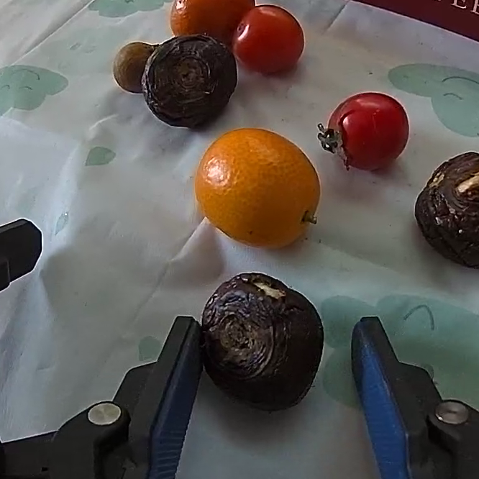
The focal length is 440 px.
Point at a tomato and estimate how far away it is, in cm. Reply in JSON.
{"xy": [368, 129], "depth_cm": 14.4}
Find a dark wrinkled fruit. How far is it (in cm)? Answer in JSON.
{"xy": [260, 326], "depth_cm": 10.9}
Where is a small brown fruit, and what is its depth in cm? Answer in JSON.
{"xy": [128, 67], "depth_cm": 18.1}
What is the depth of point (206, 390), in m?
0.12
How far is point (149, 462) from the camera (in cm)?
6.7
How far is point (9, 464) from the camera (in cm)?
6.3
